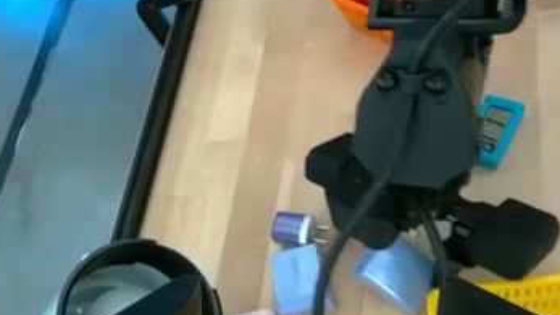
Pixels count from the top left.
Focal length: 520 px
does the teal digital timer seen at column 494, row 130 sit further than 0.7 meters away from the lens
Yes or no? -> No
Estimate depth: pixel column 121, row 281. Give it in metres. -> 0.364 meters
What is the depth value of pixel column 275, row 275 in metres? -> 0.448 meters
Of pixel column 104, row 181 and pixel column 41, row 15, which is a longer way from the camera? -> Pixel column 41, row 15
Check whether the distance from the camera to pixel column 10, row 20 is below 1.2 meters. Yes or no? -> No
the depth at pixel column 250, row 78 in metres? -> 0.599 meters
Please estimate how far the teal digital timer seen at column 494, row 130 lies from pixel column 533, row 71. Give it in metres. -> 0.077 meters
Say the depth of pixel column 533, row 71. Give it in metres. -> 0.496 meters
